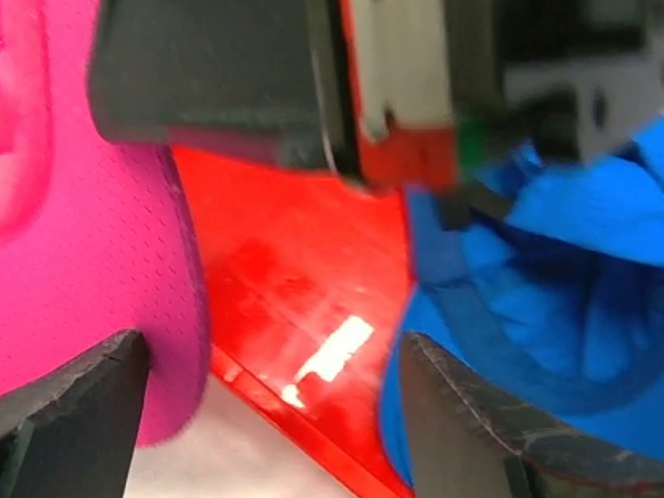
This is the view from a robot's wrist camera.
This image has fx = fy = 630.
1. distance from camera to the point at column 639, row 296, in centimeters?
36.4
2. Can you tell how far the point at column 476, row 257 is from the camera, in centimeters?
41.1
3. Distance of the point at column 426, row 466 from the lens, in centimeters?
11.8
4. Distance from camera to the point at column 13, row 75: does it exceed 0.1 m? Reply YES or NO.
YES.
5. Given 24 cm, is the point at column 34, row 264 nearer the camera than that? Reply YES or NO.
YES.
